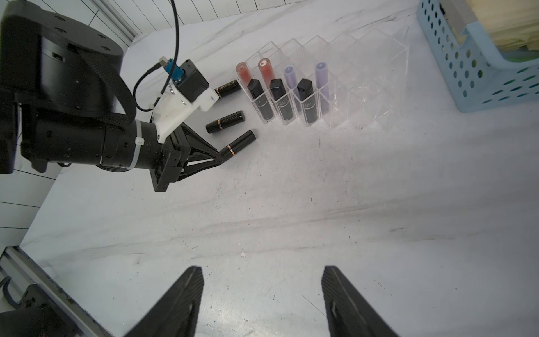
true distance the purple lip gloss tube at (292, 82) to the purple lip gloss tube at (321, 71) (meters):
0.04
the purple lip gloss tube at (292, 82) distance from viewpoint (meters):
0.28
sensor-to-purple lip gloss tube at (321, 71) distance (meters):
0.25
